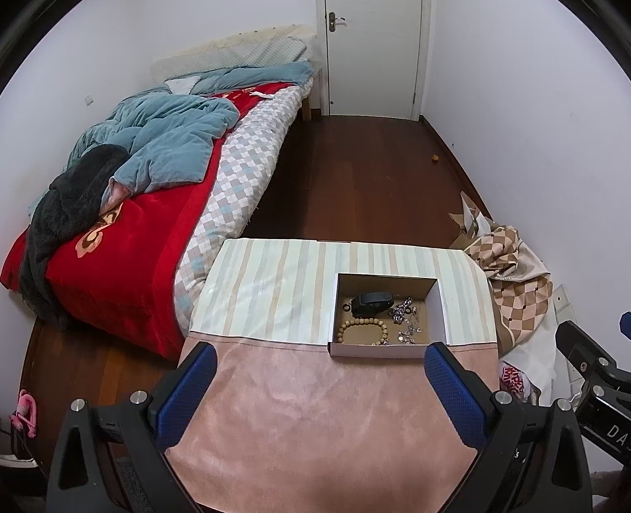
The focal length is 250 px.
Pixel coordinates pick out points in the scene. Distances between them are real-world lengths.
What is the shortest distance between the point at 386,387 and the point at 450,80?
187.9cm

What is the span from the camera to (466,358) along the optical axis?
35.1 cm

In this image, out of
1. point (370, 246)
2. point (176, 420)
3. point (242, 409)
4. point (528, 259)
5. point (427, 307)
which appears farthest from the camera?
point (528, 259)

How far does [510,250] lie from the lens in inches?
26.36

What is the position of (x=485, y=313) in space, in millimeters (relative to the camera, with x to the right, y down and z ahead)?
(327, 106, 398)

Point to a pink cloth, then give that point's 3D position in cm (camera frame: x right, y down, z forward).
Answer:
(317, 435), at (0.2, 25.8, 29.9)

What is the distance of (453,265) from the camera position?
46.6cm

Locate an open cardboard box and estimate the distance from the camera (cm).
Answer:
(437,312), 36.0 cm

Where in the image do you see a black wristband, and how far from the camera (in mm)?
(372, 302), 381 mm

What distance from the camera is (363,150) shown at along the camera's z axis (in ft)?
5.270

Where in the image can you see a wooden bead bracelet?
[363,325]

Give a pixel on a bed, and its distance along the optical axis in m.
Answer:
(124, 221), 0.541 m

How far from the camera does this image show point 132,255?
460 mm

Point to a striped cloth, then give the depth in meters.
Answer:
(272, 287), 0.462 meters

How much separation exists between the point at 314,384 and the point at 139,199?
27.38 inches

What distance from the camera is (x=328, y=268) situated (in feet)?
1.587

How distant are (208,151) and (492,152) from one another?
1282mm

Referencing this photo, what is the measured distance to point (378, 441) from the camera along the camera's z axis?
28.7 centimetres

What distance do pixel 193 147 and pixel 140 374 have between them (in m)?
0.848

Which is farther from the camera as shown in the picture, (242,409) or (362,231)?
(362,231)

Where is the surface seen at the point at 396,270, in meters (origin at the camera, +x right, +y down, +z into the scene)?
(0.158, 0.027, 0.473)

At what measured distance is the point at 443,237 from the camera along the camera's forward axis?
110.0 centimetres

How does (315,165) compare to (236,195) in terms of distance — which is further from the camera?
(315,165)
